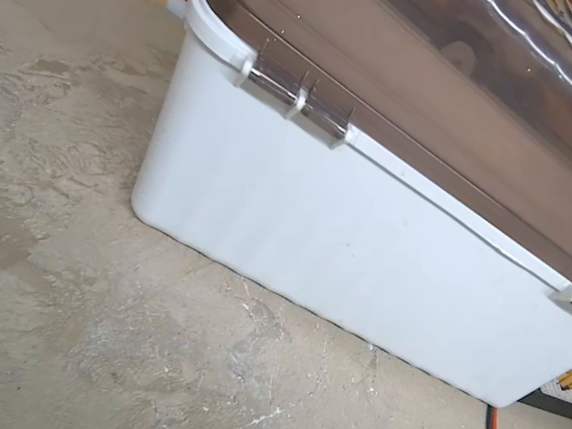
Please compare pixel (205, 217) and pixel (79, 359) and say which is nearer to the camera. pixel (79, 359)
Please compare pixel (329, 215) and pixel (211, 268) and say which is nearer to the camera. pixel (329, 215)
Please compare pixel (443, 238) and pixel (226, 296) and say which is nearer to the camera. pixel (443, 238)
